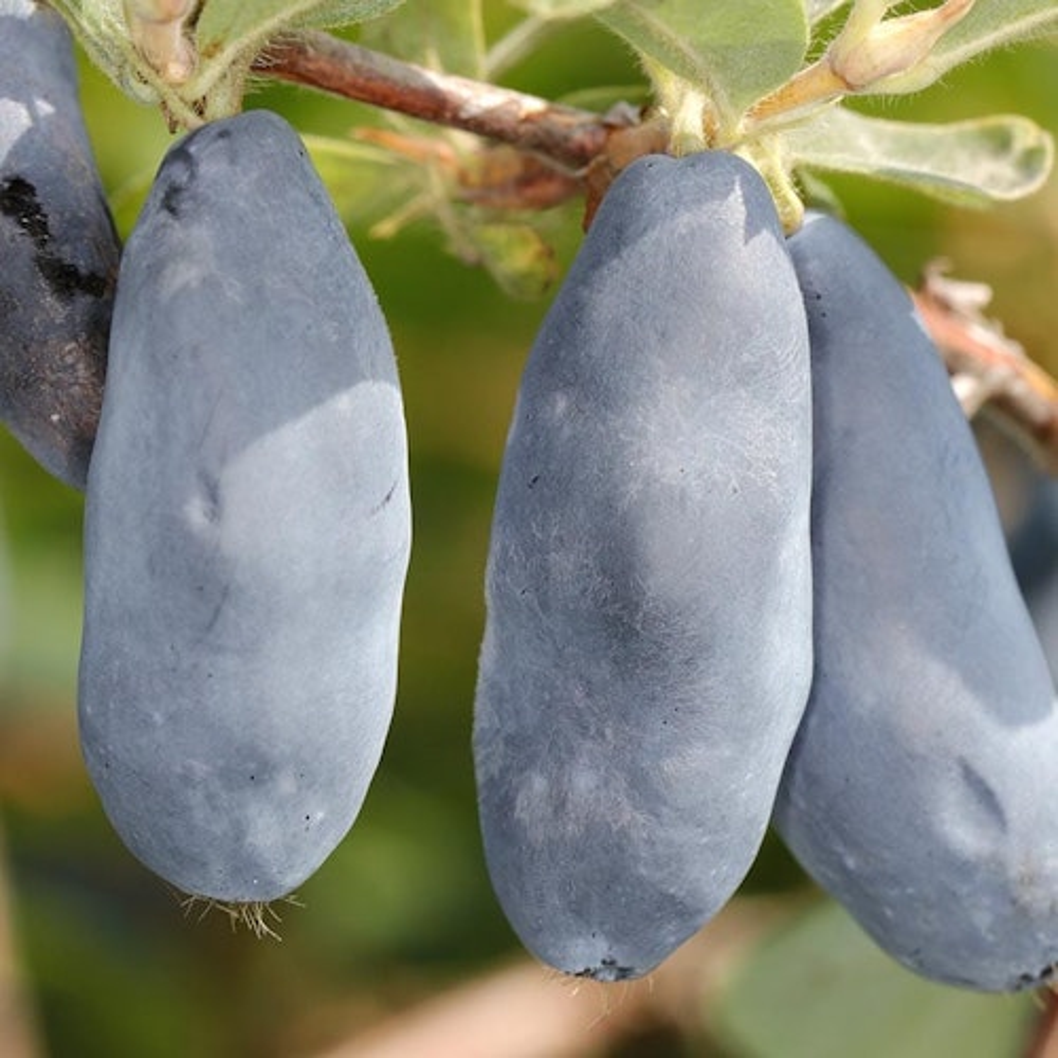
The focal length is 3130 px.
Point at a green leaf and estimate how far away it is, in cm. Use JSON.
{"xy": [929, 153], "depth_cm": 11.2}
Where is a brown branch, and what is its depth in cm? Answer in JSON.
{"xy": [441, 98], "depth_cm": 10.4}
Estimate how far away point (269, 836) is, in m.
0.091
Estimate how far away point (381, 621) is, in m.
0.091
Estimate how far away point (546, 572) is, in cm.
9.1
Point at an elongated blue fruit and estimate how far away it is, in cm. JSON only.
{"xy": [646, 572], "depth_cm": 9.0}
